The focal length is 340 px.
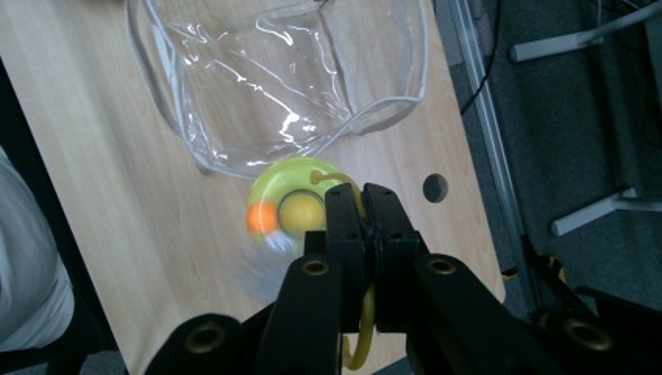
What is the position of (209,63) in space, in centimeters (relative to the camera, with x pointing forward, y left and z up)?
(45.8, 16.3, 16.8)

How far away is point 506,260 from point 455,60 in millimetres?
847

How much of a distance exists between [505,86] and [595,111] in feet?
1.669

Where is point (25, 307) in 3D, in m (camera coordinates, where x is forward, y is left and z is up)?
(0.431, 0.389, -0.153)

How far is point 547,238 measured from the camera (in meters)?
1.458

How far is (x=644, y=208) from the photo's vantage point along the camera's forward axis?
4.610 feet

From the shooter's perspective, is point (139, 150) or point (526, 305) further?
point (526, 305)

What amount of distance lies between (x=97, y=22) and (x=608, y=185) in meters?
1.941

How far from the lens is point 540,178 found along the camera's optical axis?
1438mm

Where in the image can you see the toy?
(292, 207)

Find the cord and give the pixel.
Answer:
[359,344]

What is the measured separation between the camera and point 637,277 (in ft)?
5.304

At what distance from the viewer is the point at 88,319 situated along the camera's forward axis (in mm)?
497

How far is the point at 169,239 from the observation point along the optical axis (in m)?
0.453

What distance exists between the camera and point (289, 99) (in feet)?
1.608

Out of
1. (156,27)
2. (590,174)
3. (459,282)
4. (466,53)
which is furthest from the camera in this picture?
(590,174)

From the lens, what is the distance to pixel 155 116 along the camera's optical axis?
0.443m

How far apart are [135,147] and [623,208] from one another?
1.872 m

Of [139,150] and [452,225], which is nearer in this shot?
[139,150]
